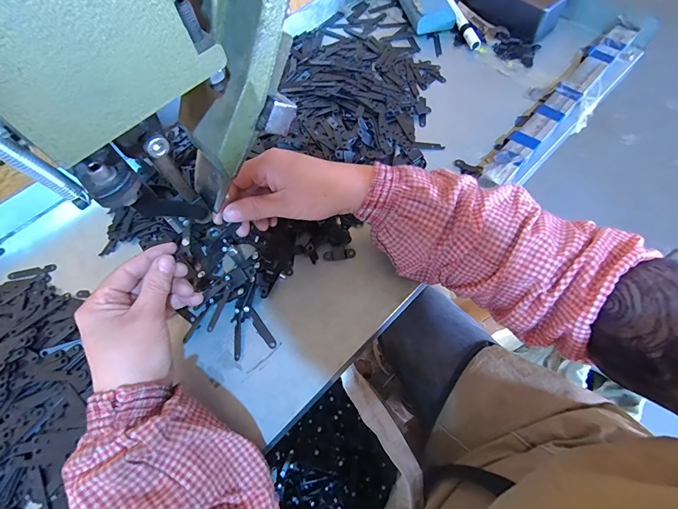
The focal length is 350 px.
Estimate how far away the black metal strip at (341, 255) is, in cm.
38.2
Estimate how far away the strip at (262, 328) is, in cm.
35.1
